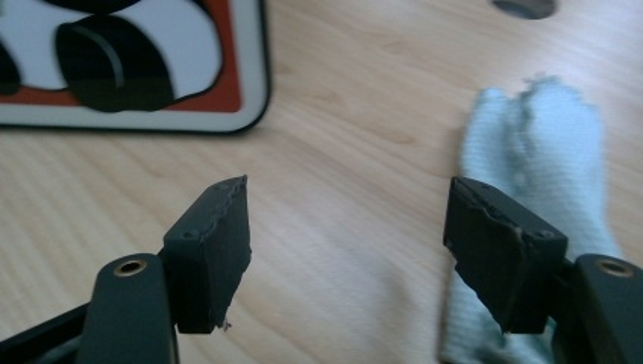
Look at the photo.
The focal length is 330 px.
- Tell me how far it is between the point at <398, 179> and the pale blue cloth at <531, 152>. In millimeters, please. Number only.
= 57
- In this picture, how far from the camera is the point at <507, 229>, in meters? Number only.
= 0.070
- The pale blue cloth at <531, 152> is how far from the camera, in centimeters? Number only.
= 13.4
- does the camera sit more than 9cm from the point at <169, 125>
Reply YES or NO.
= YES
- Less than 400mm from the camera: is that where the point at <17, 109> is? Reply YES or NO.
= YES
